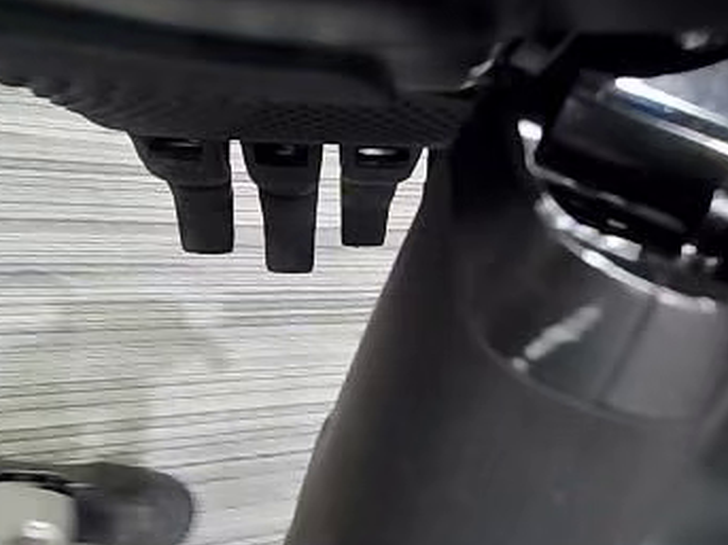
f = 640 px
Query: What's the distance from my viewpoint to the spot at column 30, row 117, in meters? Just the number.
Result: 0.564
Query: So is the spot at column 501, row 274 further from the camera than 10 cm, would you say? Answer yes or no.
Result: No
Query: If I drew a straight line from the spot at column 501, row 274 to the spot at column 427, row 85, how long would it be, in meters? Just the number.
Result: 0.022
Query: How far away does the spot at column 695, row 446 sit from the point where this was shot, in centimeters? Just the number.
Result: 7.6
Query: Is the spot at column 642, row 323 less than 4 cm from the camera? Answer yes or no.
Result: No
